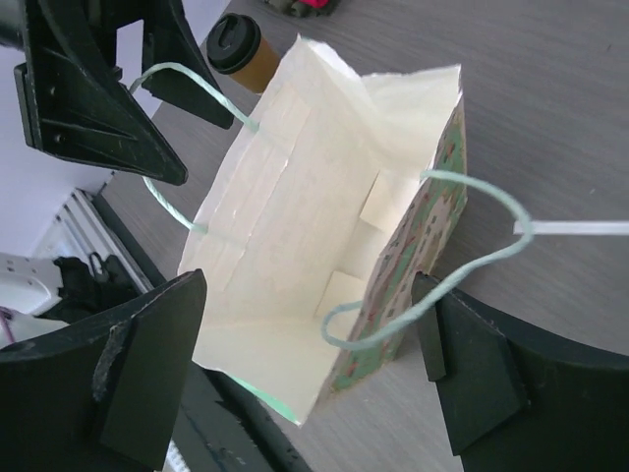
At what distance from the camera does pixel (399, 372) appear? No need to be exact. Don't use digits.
Seventeen inches

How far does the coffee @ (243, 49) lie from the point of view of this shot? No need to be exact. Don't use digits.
Twenty-one inches

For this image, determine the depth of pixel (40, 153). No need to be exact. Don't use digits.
Twenty-eight inches

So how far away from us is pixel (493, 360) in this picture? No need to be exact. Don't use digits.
Three inches

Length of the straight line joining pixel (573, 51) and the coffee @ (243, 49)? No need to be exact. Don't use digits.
Sixteen inches

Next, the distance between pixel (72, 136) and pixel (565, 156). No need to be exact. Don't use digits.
Eighteen inches

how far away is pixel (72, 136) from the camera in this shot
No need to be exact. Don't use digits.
Nine inches

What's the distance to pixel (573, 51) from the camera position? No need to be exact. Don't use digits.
Seventeen inches

